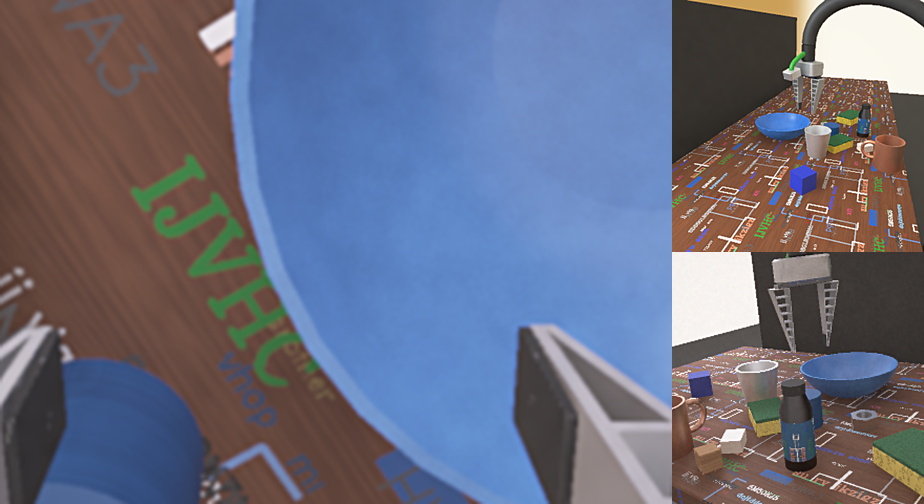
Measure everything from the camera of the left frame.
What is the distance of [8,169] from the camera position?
220 millimetres

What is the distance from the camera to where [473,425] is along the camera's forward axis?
20.4 centimetres

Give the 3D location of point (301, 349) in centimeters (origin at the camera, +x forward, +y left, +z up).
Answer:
(24.1, 0.8, -2.3)

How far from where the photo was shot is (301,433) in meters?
0.249

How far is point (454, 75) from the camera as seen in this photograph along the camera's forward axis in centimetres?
21.4

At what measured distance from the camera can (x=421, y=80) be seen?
21.1 centimetres

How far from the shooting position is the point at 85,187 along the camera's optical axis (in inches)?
8.78

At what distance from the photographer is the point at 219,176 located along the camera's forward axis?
0.224m

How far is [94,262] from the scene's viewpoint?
0.230 meters

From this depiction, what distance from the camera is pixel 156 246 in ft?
0.752
